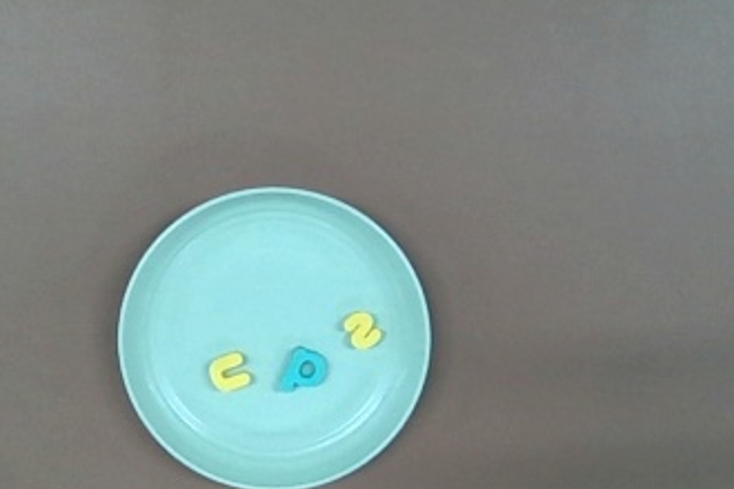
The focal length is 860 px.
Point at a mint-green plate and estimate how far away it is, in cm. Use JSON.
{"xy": [259, 274], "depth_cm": 55.9}
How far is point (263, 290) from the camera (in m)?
0.561
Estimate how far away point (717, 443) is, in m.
0.590
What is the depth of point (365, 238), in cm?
54.4
